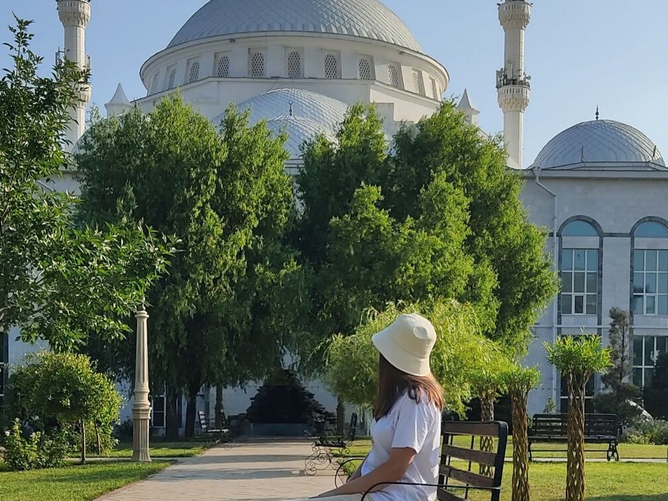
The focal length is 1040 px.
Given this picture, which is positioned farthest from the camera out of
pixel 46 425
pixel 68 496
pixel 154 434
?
pixel 154 434

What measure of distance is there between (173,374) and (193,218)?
3.89 metres

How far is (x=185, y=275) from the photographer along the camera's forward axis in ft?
83.5

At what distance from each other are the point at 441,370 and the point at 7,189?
727 centimetres

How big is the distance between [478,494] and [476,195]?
16.2m

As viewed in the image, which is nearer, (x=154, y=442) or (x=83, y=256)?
(x=83, y=256)

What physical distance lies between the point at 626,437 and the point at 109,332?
15631mm

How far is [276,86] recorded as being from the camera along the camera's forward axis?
46.7 m

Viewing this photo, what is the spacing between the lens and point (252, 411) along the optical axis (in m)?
33.4

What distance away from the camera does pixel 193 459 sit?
18.7 m

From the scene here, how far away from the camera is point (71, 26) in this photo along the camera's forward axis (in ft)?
149

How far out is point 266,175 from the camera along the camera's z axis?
1055 inches

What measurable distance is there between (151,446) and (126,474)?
28.5 ft

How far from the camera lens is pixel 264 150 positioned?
26894 mm

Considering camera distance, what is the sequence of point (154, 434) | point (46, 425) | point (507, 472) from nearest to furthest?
point (507, 472)
point (46, 425)
point (154, 434)

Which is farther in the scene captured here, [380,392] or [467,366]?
[467,366]

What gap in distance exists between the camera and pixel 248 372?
27.0m

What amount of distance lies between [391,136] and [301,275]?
1966cm

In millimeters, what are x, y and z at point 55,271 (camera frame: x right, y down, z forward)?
(-3176, 238, 11840)

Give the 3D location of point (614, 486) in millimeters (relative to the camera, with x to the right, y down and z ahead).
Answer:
(3759, 3155, 13850)

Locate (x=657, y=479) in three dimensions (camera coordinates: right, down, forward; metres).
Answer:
(4.76, 3.37, 15.19)

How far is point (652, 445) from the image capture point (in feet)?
86.2

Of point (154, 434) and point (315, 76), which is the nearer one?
point (154, 434)
